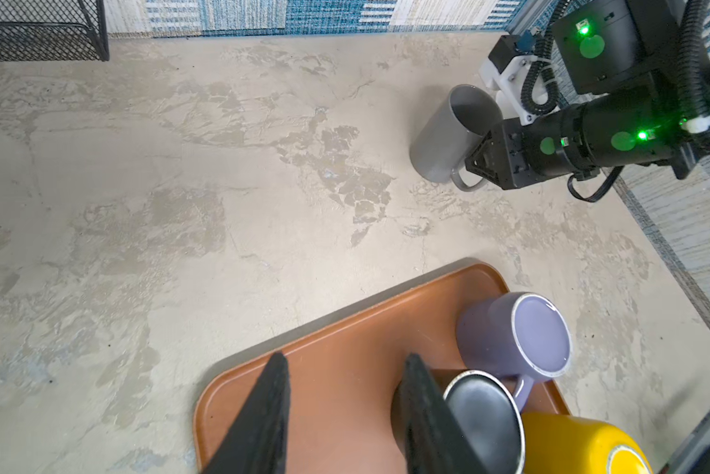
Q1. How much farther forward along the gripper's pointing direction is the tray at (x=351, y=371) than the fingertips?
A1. 0.158 metres

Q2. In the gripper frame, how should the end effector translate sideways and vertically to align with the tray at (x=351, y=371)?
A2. left by 0.002 metres, down by 0.221 metres

